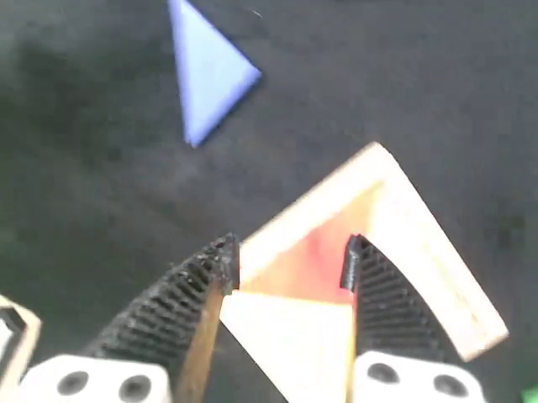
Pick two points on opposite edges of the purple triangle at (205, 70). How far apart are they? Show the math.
True size ≈ 3.7 cm
Edge pixels: (178, 74), (253, 65)
Apparent size = √((253 - 178)² + (74 - 65)²) = 76 px
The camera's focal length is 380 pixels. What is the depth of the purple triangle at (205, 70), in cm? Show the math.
Depth = focal length × true size / apparent size = 380 × 3.7 / 76 = 18.5 cm
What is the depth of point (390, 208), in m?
0.204
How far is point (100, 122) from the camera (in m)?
0.188
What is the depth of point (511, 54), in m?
0.195
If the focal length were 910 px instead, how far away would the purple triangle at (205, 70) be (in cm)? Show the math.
Depth = focal length × true size / apparent size = 910 × 3.7 / 76 = 44.3 cm
